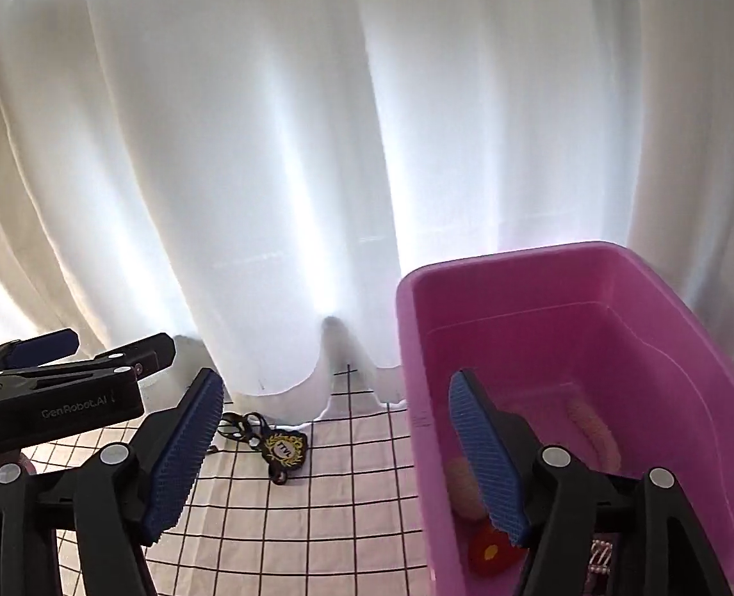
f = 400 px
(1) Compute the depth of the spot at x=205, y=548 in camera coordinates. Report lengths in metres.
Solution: 0.342 metres
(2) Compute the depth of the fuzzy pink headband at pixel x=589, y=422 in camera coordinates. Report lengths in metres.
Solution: 0.381 metres
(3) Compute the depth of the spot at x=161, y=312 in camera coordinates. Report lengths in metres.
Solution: 0.470 metres
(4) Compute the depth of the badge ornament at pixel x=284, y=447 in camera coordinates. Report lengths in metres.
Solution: 0.426 metres
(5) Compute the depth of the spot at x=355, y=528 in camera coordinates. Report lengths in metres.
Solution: 0.359 metres
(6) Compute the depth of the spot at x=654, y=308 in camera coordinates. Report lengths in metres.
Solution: 0.300 metres
